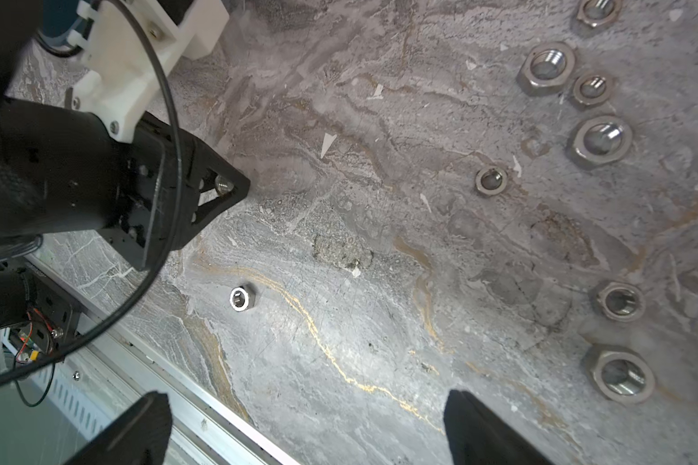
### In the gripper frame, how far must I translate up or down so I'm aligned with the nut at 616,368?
45 mm down.

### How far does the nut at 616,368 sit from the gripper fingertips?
About 179 mm.

